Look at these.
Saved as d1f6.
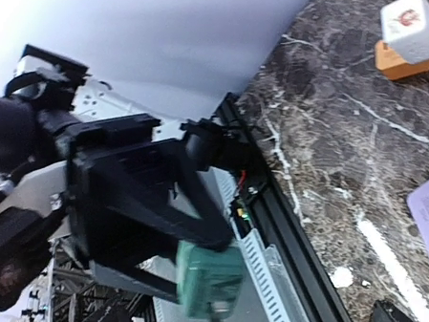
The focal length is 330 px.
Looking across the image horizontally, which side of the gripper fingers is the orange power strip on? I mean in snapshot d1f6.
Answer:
right
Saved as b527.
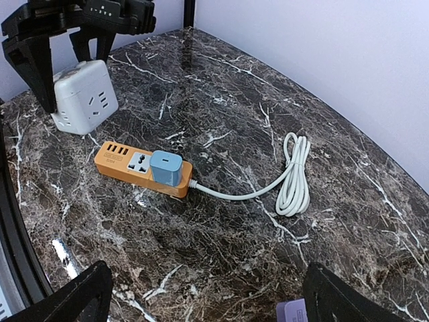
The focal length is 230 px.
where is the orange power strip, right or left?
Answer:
left
